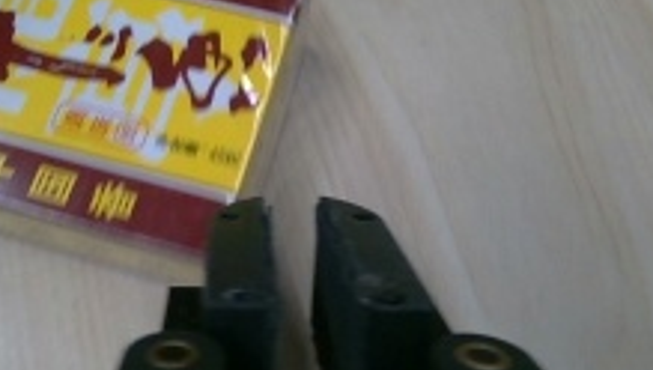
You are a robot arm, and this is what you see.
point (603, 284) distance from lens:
0.132 meters.
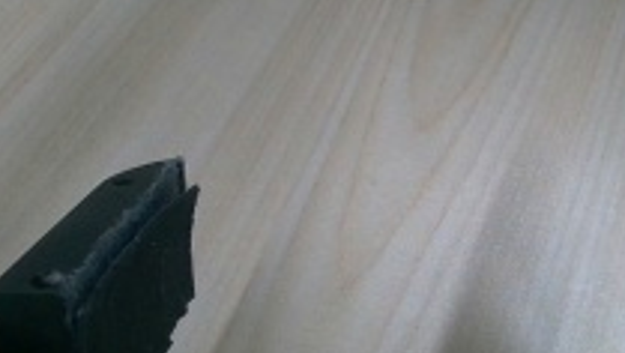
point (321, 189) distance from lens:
0.139 meters.
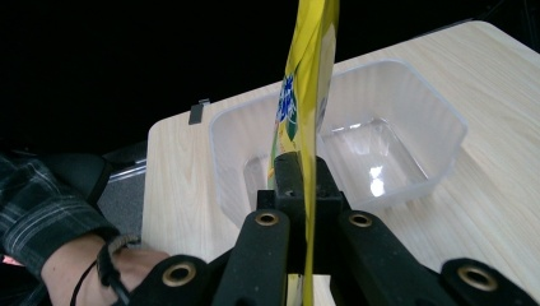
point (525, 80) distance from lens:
0.378 meters.
